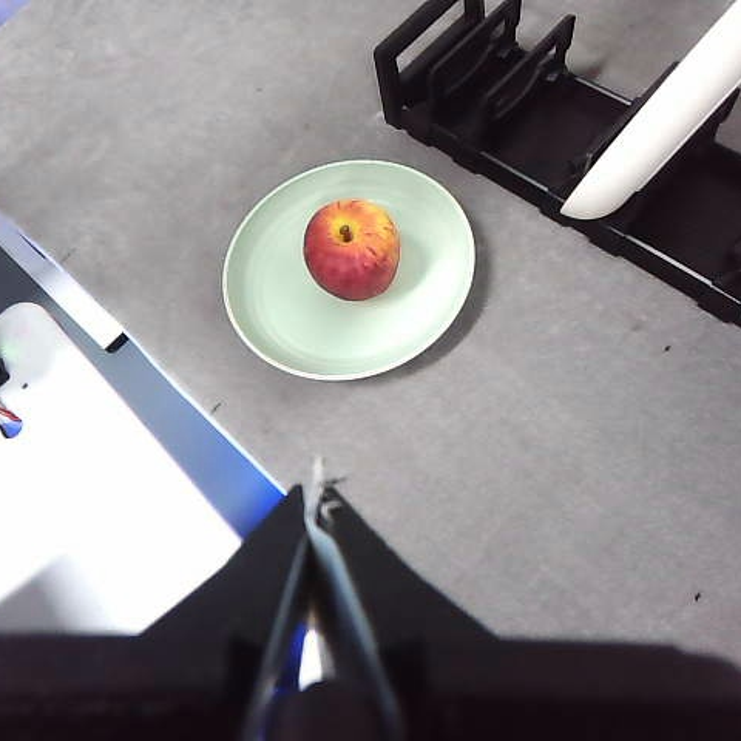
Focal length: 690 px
If you resized a life-size image of the green plate at (311,332) to match the actual dimensions of the apple, would you be enlarging it?
1: no 2: yes
1
A slot cut to match the width of the apple is used for the green plate at (311,332). Is the slot too wide or too narrow for it?
1: too wide 2: too narrow
2
